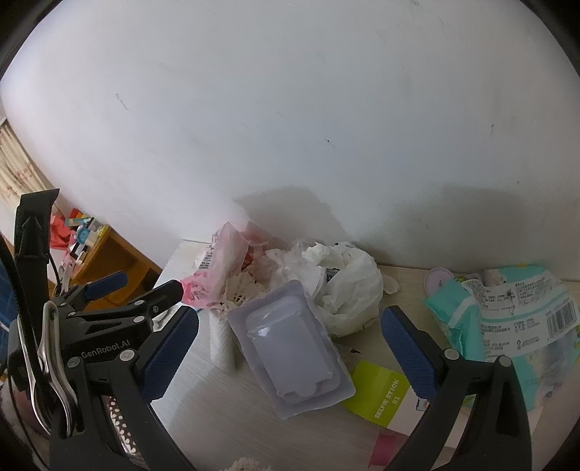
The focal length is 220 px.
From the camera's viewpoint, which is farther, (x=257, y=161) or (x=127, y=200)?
(x=127, y=200)

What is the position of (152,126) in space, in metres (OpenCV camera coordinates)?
(-0.180, -0.150, 0.221)

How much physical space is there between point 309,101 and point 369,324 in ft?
0.743

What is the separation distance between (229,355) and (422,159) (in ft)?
1.006

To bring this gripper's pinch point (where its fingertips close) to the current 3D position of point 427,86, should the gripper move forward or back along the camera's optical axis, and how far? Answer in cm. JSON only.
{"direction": "back", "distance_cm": 3.1}

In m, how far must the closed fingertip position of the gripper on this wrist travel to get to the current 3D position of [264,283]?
0.173

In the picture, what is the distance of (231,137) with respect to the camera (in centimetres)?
20.8

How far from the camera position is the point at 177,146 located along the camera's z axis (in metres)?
0.244

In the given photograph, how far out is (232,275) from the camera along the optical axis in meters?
0.273

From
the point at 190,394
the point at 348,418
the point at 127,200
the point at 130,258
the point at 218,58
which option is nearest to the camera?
the point at 218,58

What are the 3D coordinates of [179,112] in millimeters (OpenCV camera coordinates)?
(-122, -141, 192)

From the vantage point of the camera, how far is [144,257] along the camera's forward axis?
1.161 metres

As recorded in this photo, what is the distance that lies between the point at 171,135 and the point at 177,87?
79mm

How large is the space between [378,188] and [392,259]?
4.81 inches

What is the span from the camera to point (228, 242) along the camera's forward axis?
269 mm

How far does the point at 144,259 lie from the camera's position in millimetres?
1165

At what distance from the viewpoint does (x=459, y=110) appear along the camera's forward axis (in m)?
0.100

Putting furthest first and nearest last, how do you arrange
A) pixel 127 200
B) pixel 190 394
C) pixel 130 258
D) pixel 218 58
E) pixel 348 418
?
pixel 130 258 → pixel 127 200 → pixel 190 394 → pixel 348 418 → pixel 218 58

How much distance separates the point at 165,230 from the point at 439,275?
62.7 centimetres

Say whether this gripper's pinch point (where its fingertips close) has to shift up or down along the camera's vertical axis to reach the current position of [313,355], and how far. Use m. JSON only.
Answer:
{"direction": "down", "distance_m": 0.059}

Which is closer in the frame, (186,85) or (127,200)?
(186,85)

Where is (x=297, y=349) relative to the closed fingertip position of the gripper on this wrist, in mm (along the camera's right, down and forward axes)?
(5, 55, 45)

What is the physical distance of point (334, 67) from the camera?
11.5cm

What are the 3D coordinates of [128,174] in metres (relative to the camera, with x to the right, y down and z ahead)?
(-0.327, -0.137, 0.349)

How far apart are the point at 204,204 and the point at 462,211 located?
1.175ft

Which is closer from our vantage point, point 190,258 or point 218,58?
point 218,58

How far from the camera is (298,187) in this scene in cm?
24.2
